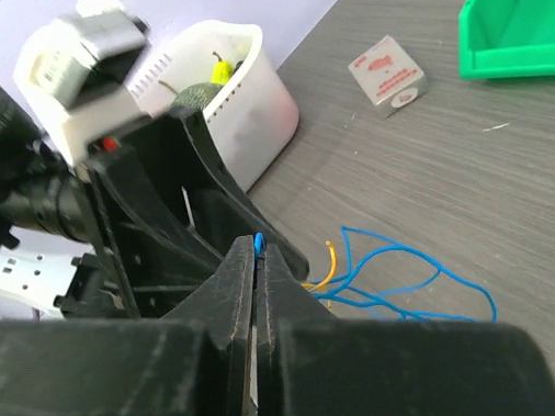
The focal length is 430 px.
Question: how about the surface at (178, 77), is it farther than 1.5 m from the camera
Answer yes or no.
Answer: no

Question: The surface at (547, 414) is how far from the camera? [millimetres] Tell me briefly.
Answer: The distance between the lens and the surface at (547, 414) is 32 mm.

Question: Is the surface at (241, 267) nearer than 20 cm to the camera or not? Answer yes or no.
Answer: yes

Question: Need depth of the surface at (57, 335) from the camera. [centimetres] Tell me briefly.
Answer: The range from the camera to the surface at (57, 335) is 3.4 cm.

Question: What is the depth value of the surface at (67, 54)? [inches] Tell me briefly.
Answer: Seen from the camera, the surface at (67, 54) lies at a depth of 7.3 in.

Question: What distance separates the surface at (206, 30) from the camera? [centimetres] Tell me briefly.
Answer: In this image, the depth of the surface at (206, 30) is roughly 66.8 cm.

